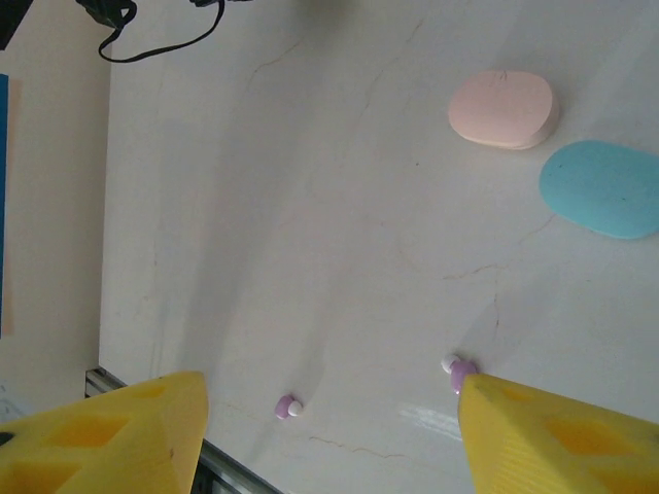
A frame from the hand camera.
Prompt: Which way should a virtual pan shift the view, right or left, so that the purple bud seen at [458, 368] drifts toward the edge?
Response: Left

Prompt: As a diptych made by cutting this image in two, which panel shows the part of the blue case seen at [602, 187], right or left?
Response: Right

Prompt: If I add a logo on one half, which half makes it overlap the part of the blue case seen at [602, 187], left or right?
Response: Right

